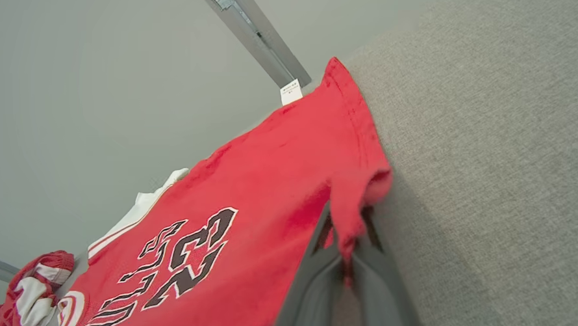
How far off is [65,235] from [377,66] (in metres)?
0.93

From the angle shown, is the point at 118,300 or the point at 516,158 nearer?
the point at 516,158

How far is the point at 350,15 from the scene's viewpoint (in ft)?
2.17

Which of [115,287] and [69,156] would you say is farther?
[69,156]

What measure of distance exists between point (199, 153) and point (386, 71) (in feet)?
1.93

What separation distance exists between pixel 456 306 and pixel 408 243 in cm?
4.1

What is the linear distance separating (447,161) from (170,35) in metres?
0.62

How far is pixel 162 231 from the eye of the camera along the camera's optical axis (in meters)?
0.34

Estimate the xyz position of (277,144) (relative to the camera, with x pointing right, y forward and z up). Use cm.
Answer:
(-1.0, 31.7, 1.8)

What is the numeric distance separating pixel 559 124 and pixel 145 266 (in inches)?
13.34

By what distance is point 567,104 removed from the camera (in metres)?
0.16

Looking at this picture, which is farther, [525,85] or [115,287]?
[115,287]

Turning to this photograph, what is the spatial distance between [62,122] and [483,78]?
0.80m

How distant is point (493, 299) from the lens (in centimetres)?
12.6

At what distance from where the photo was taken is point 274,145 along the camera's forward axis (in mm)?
320

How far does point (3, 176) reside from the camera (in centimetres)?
78.5

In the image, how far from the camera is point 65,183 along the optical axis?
812 millimetres

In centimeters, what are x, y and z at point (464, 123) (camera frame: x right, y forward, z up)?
(11.4, 19.5, 2.6)

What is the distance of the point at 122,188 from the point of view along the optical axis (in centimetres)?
83.3

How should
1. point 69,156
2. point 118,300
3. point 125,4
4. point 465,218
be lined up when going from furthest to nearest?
point 69,156 → point 125,4 → point 118,300 → point 465,218

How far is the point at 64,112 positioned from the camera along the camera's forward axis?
0.72 meters

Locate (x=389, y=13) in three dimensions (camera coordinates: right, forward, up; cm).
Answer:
(20.9, 65.4, 31.0)

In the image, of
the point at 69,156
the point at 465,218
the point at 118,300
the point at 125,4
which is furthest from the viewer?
the point at 69,156
